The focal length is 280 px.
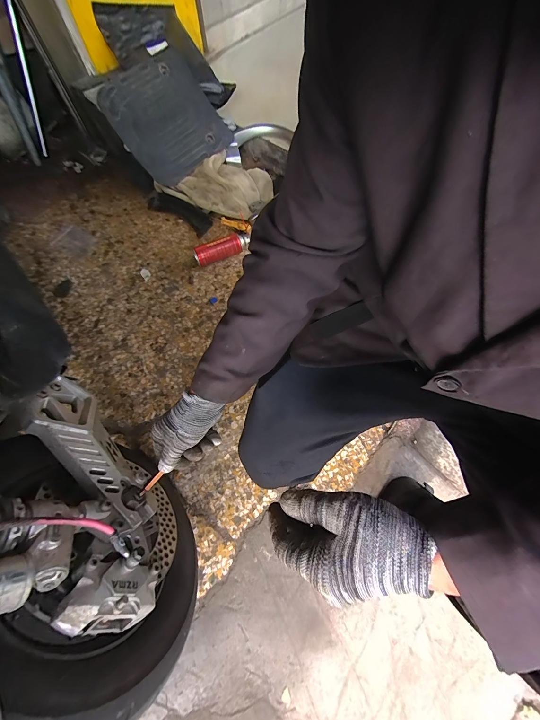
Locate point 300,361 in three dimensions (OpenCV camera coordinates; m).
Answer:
(0.048, 0.002, 0.433)

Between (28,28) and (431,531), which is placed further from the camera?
(28,28)

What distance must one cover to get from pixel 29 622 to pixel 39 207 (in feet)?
4.026

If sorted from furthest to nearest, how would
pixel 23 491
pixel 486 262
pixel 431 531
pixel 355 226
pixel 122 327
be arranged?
pixel 122 327 > pixel 23 491 > pixel 355 226 > pixel 431 531 > pixel 486 262

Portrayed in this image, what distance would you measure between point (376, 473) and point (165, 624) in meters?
0.496

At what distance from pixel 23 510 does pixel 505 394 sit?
454 mm

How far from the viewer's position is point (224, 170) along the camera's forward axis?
3.220ft

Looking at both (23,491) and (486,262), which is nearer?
(486,262)

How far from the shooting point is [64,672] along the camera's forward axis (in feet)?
0.956

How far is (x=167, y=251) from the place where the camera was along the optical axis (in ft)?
3.048

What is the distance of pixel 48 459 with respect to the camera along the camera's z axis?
1.477 feet

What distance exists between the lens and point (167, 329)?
2.645 feet

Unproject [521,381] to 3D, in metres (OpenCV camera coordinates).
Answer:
(0.177, 0.015, 0.194)

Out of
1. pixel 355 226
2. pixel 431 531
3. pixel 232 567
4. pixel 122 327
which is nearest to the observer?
pixel 431 531

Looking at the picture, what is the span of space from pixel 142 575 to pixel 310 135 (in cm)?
50.5

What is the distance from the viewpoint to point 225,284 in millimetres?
872

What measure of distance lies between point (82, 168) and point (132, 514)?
1.299 metres

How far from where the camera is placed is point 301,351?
43.2cm

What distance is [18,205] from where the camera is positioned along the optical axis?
0.978 m

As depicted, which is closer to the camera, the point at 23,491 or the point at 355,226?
the point at 355,226

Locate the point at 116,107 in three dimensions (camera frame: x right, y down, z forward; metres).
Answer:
(-0.491, -0.806, 0.880)

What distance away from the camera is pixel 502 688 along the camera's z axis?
59.7 centimetres

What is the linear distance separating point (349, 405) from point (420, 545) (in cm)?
21.6
